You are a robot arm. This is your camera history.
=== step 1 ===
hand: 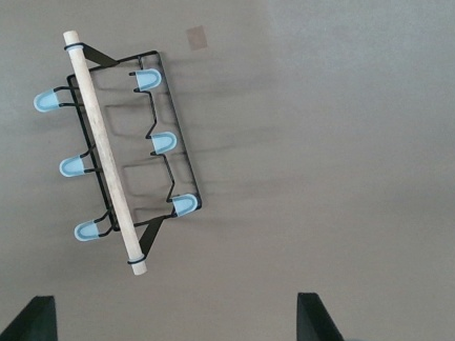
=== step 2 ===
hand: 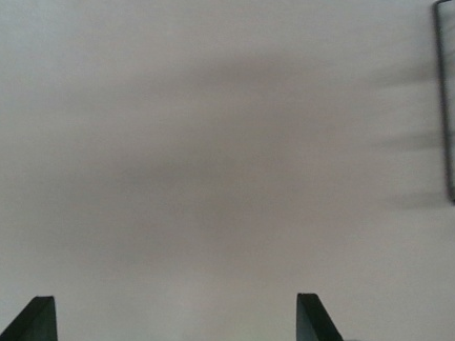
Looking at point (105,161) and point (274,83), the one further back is point (105,161).
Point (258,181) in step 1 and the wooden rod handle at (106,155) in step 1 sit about 0.25 m from each other.
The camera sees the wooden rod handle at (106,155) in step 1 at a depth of 0.39 m.
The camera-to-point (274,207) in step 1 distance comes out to 0.59 m.
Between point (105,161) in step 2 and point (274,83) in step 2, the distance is 0.25 m.
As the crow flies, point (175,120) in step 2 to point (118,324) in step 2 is 0.39 m.
